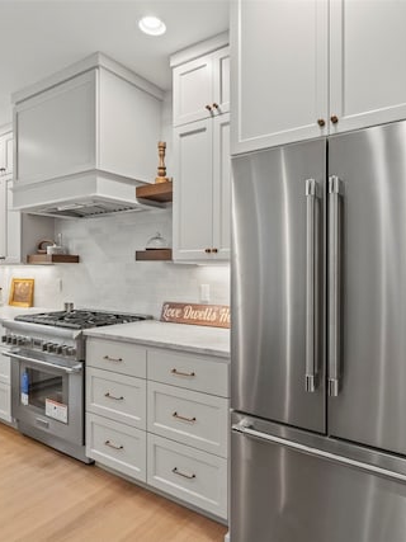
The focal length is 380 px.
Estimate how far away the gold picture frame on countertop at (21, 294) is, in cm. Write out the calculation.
Opposite edges: (21, 277), (21, 307)
True size ≈ 30.8 cm
Size in pixels = 307 − 277 = 30 px
Depth = focal length × true size ÷ size in pixels = 380 × 30.8 ÷ 30 = 390.1 cm
